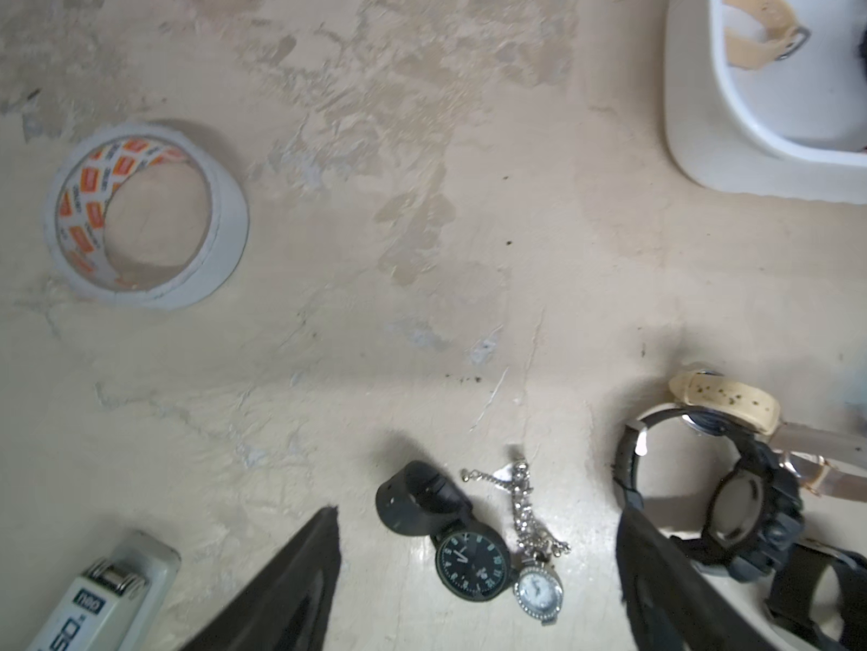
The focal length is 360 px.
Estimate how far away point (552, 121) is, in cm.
23.0
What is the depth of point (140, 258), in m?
0.21
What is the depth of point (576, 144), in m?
0.23
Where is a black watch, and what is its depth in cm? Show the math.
Pixel: (422, 505)
Opposite edges: (392, 476), (503, 588)
Apparent span = √((503 − 392)² + (588 − 476)²) = 158 px
True span ≈ 8.1 cm
Distance from the camera = focal length × true span / apparent span = 360 × 8.1 / 158 = 18.5 cm
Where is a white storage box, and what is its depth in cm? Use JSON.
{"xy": [795, 118], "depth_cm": 23.3}
